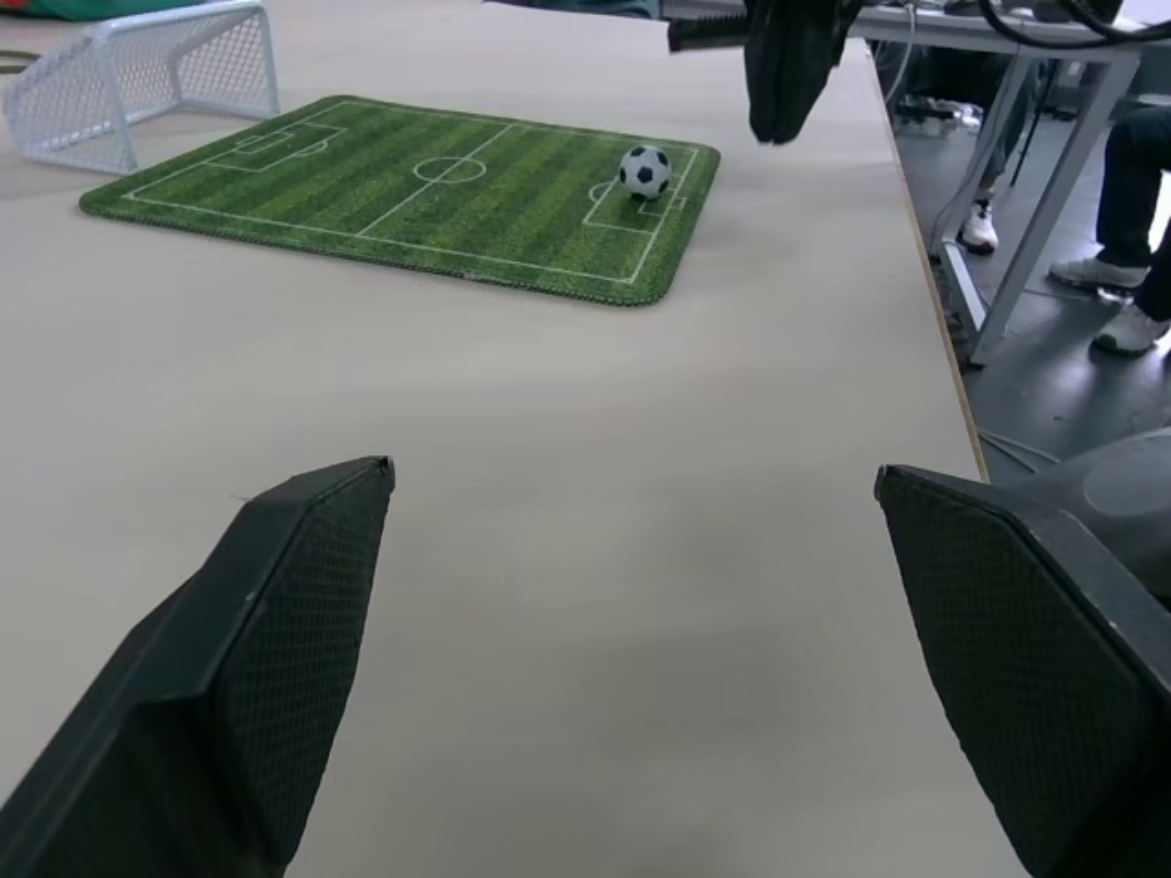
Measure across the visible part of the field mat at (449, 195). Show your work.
True size ≈ 22.1 cm
Edge pixels: (172, 158), (694, 229)
Size in pixels = √((694 - 172)² + (229 - 158)²) = 527 px
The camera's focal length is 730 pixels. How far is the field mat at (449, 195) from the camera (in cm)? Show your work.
Distance from the camera = focal length × true size / size in pixels = 730 × 22.1 / 527 = 30.6 cm
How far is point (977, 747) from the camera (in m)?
0.08
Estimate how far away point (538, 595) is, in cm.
13.5
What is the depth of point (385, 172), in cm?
30.6
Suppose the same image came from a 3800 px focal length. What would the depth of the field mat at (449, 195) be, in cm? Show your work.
Distance from the camera = focal length × true size / size in pixels = 3800 × 22.1 / 527 = 159.4 cm
